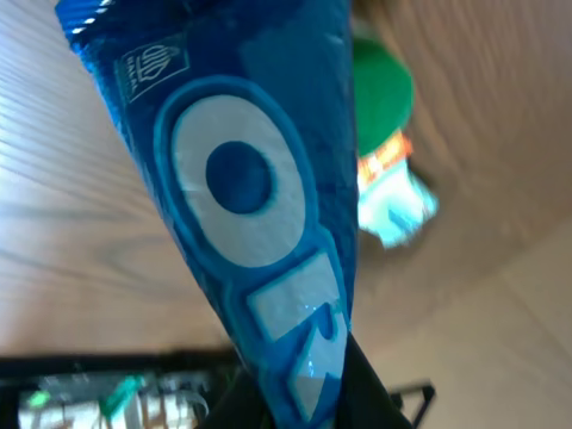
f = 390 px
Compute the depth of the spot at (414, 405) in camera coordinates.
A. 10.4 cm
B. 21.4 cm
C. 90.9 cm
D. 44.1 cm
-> D. 44.1 cm
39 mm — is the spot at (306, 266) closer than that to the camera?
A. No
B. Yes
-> A. No
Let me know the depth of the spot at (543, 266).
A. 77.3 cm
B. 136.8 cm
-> A. 77.3 cm
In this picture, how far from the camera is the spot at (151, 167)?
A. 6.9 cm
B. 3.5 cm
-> A. 6.9 cm
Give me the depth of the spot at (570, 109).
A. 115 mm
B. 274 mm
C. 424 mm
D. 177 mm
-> C. 424 mm
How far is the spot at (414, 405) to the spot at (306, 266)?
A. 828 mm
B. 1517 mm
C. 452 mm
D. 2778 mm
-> C. 452 mm
